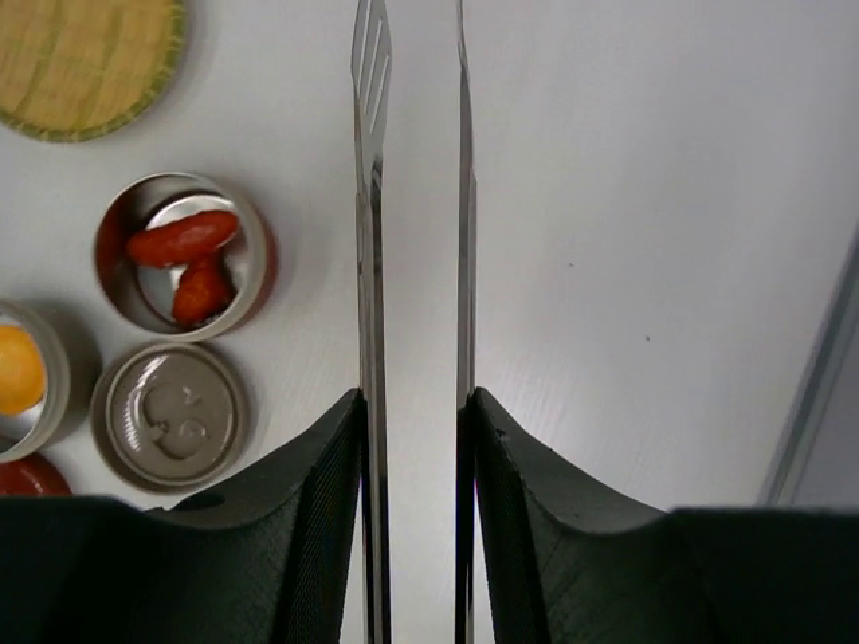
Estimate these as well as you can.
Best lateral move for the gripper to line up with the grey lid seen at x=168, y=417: left.
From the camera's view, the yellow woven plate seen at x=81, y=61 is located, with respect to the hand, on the left.
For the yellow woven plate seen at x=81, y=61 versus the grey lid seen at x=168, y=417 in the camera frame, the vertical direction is up.
